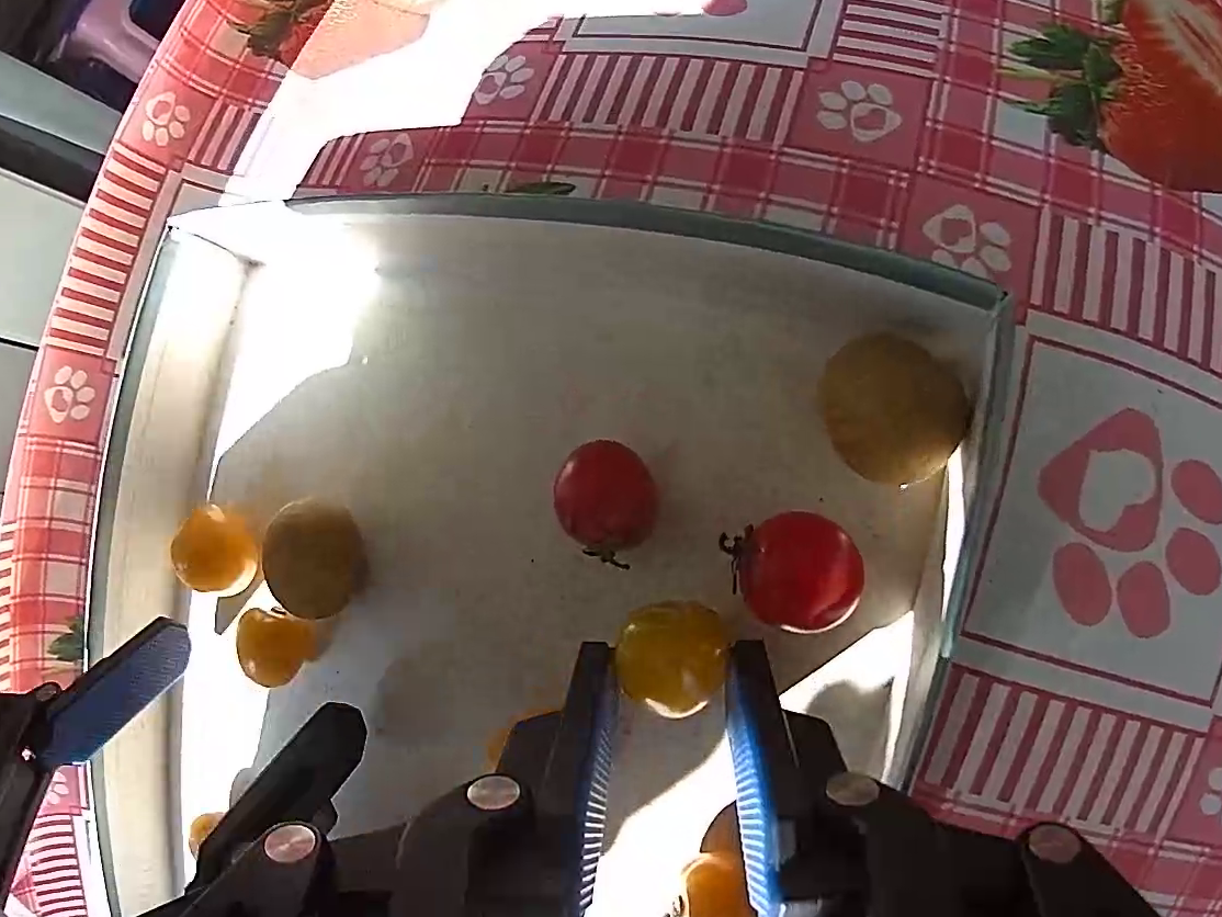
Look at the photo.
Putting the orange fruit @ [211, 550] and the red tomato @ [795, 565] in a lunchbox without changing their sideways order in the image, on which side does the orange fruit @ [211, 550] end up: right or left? left
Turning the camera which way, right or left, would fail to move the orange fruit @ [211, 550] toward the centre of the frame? right
